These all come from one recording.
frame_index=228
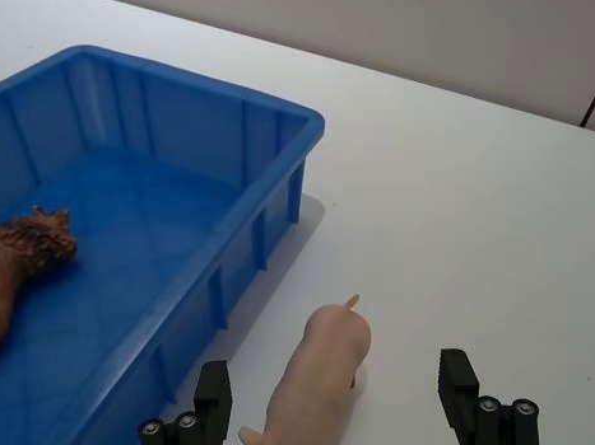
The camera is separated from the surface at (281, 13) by 51.2 cm.
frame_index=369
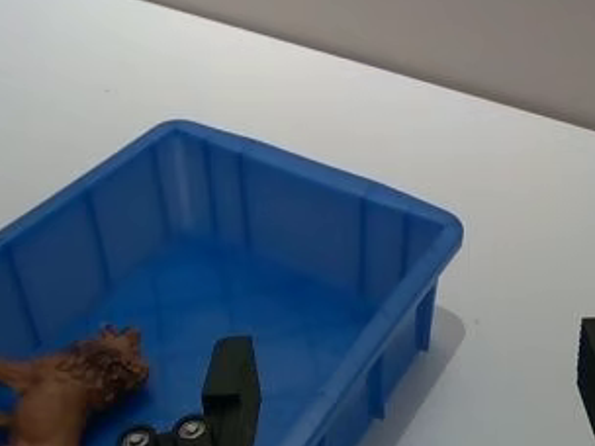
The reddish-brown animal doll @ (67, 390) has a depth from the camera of 34.0 cm.
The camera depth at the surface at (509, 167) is 49.8 cm.
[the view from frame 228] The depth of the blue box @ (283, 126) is 30.2 cm.
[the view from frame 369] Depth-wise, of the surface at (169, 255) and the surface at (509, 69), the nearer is the surface at (169, 255).
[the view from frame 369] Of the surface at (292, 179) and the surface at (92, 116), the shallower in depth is the surface at (292, 179).
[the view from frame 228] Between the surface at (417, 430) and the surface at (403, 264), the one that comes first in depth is the surface at (417, 430).
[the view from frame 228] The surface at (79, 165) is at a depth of 35.0 cm.
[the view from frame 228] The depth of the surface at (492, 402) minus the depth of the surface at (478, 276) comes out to -15.9 cm.
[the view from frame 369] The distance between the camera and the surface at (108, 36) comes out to 64.8 cm.
